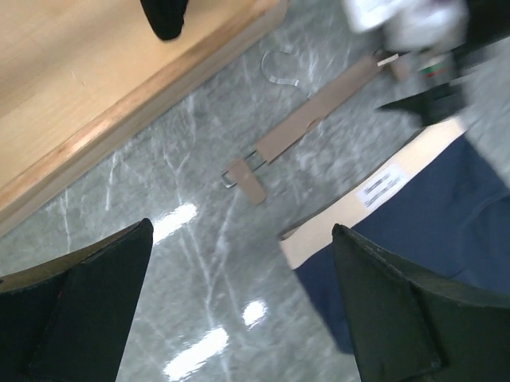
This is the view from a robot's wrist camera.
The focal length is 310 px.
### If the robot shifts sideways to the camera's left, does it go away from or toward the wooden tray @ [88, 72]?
toward

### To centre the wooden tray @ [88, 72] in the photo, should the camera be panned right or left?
left

